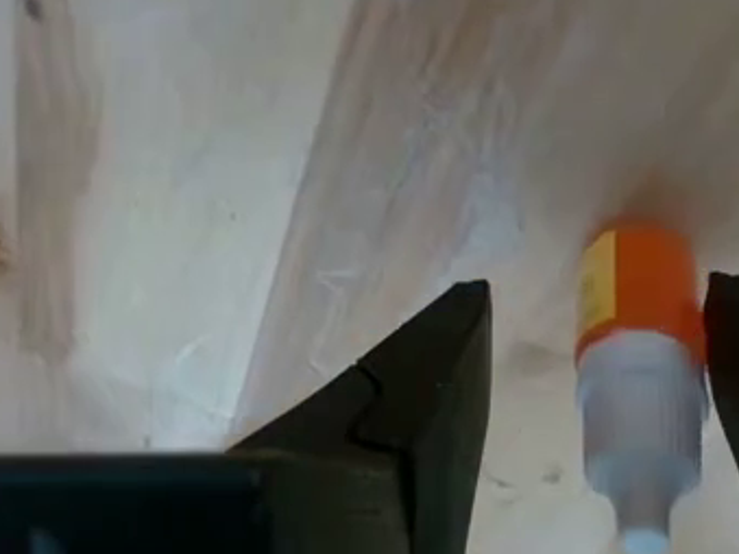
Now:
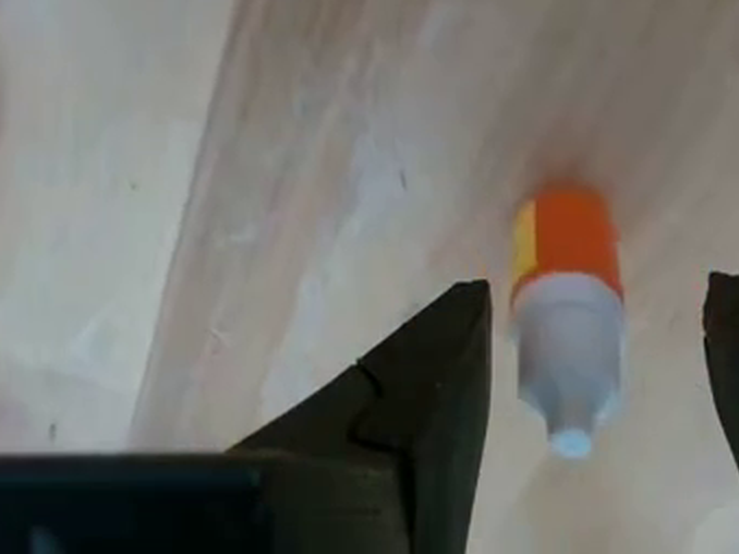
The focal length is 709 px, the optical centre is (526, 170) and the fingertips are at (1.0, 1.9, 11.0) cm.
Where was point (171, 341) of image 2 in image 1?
[267, 369]
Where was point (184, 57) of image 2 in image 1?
[287, 87]
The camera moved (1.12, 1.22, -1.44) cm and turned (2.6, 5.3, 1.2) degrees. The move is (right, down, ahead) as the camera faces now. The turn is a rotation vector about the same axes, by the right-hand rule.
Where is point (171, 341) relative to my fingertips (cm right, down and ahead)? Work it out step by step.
In image 1: (267, 369)
Lens distortion: small
Without the rotation = (267, 369) rotated by (-2.6, -5.3, -1.2) degrees = (190, 419)
Parallax in y = 419 − 341 = 78 px
Pixels from centre = 419 − 170 = 249 px
Depth = (focal length × move down − pixels from centre × move ahead) / parallax = (709 × 1.22 − 249 × (-1.44)) / 78 = (864.98 − (-358.56)) / 78 = 1223.54 / 78 = 15.7 cm
Right of the camera = (x − centre x) × depth / focal length = (171 − 526) × 15.7 / 709 = -7.9 cm
Down from the camera = (y − centre y) × depth / focal length = (341 − 170) × 15.7 / 709 = 3.8 cm
Offset = (right, down, depth) − fingertips = (-7.9, 3.8, 15.7) − (1.0, 1.9, 11.0) = (-8.9, 1.9, 4.7) cm
Between the fingers? no
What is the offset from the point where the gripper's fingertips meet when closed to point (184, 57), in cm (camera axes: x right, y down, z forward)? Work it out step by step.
In image 1: (287, 87)
Lens distortion: small
Without the rotation = (287, 87) rotated by (-2.6, -5.3, -1.2) degrees = (211, 123)
Parallax in y = 123 − 57 = 66 px
Pixels from centre = 123 − 170 = -47 px
Depth = (focal length × move down − pixels from centre × move ahead) / parallax = (709 × 1.22 − (-47) × (-1.44)) / 66 = (864.98 − 67.68) / 66 = 797.3 / 66 = 12.1 cm
Right of the camera = (x − centre x) × depth / focal length = (184 − 526) × 12.1 / 709 = -5.8 cm
Down from the camera = (y − centre y) × depth / focal length = (57 − 170) × 12.1 / 709 = -1.9 cm
Offset = (right, down, depth) − fingertips = (-5.8, -1.9, 12.1) − (1.0, 1.9, 11.0) = (-6.8, -3.8, 1.1) cm
Between the fingers? no
